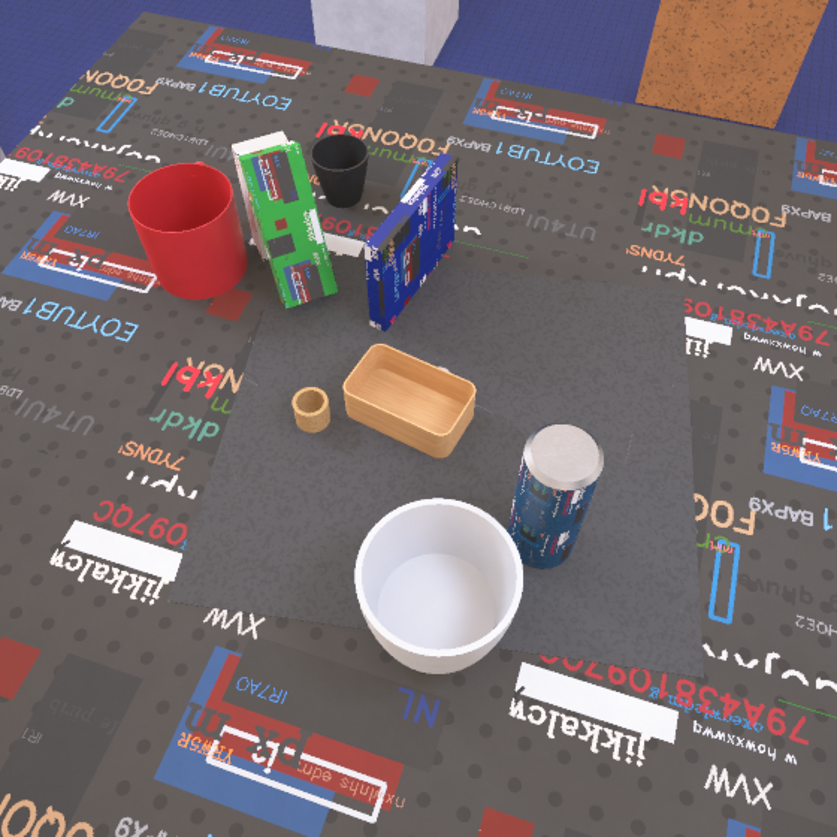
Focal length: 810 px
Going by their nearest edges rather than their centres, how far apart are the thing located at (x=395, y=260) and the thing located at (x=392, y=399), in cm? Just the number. 4
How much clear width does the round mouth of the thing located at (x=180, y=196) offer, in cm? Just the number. 9
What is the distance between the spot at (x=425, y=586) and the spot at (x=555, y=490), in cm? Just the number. 15
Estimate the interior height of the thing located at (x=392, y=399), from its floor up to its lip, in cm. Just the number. 3
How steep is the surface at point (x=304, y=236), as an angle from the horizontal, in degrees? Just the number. 63
